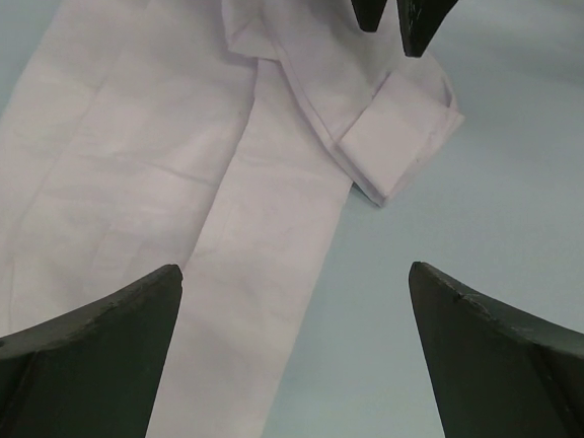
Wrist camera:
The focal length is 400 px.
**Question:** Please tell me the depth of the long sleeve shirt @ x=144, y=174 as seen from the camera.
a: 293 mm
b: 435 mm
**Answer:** a: 293 mm

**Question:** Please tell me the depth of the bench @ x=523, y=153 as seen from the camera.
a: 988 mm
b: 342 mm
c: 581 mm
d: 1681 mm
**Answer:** b: 342 mm

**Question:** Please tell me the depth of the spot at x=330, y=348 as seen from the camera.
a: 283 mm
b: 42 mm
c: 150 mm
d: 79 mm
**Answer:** a: 283 mm

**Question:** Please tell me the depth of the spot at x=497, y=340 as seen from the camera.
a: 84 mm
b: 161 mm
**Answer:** a: 84 mm

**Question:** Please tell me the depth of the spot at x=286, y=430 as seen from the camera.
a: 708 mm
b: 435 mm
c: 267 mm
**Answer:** c: 267 mm

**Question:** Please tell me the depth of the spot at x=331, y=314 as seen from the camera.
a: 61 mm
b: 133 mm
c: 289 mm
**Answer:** c: 289 mm

